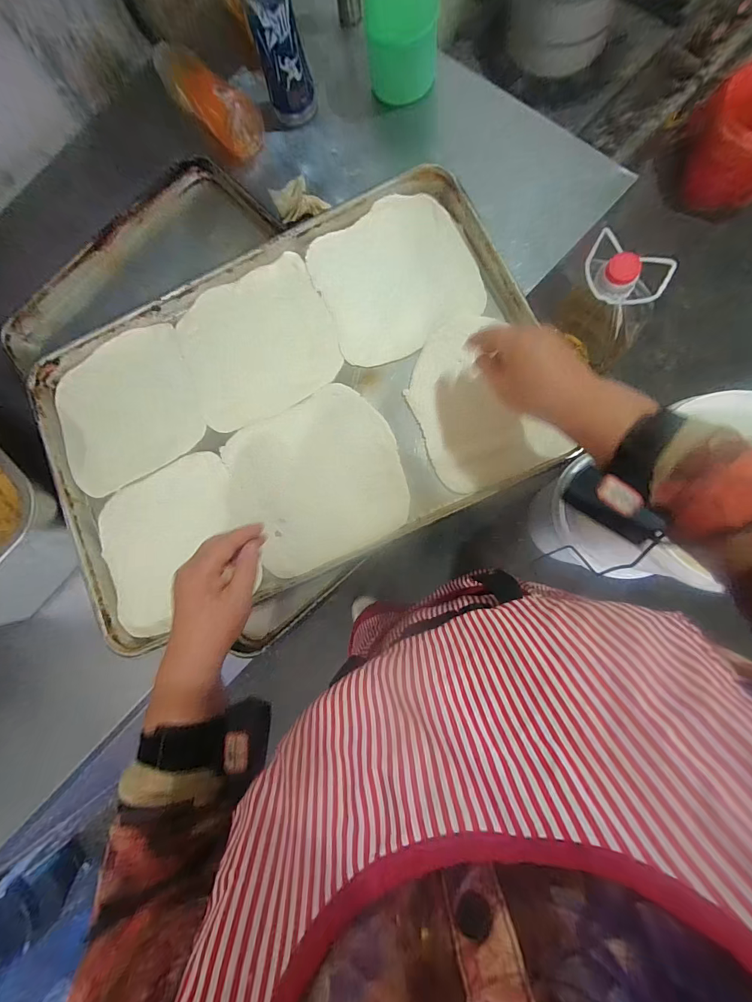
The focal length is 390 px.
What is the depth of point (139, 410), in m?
0.50
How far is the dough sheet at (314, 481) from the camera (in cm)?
47.0
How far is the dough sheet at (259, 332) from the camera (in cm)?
49.4
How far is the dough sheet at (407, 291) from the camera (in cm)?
48.2
